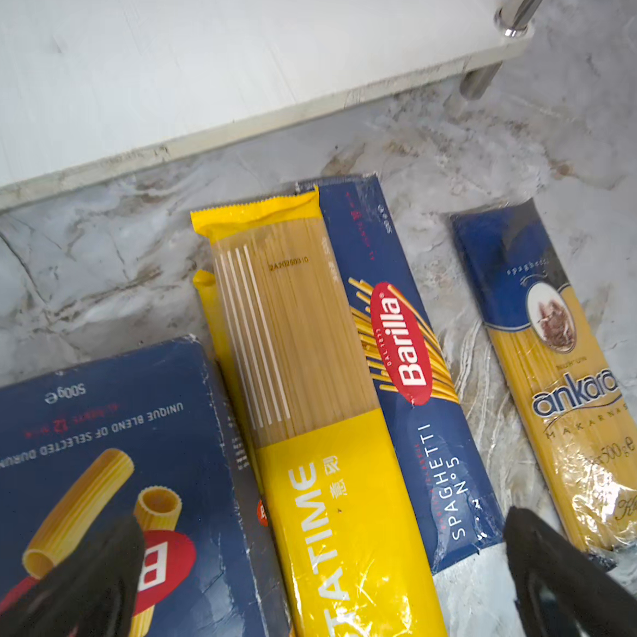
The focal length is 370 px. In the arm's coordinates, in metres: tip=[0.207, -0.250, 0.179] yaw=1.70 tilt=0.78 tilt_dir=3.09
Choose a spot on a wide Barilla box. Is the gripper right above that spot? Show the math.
Wide Barilla box: pixel (108, 440)
Spot straight below the gripper: (289, 483)
Error right in the image ≈ -0.091 m
Error up in the image ≈ 0.021 m
Image right, in the arm's axes = (cos(yaw), sin(yaw)) = (cos(1.70), sin(1.70)) = (-0.129, 0.992)
Image up, in the arm's axes = (-sin(yaw), cos(yaw)) = (-0.992, -0.129)
Move = error right × image right + error up × image up = -0.091 × (-0.129, 0.992) + 0.021 × (-0.992, -0.129) = (-0.009, -0.093) m
New position = tip + move = (0.207, -0.250) + (-0.009, -0.093) = (0.198, -0.343) m
Length of the move = √((-0.009)² + (-0.093)²) = 0.093 m
Lined up (within 0.02 m)? 0.093 ≥ 0.02, so no
